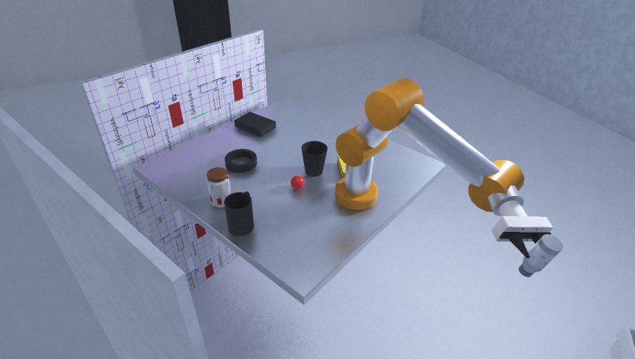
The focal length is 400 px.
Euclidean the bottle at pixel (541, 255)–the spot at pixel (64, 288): 215cm
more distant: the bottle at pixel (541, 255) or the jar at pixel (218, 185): The jar
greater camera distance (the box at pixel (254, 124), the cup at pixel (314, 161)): The box
